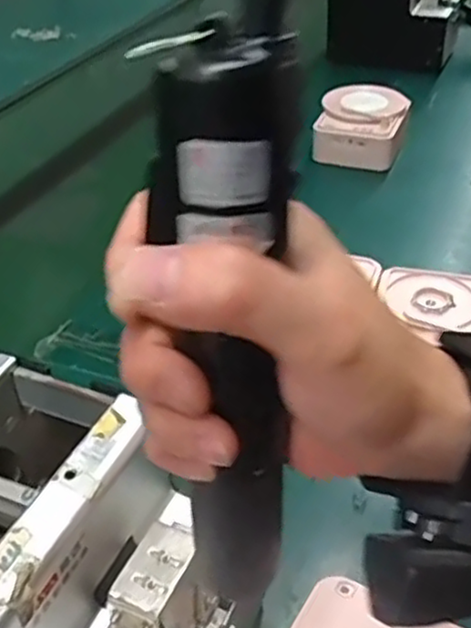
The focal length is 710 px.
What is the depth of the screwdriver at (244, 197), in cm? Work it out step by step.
Opposite edges: (215, 16), (248, 601)
Physical span across the line of sight ≈ 18.3 cm
Apparent span = sqrt((248 - 215)^2 + (601 - 16)^2) = 586 px
Depth = focal length * physical span / apparent span = 710 * 18.3 / 586 = 22.2 cm
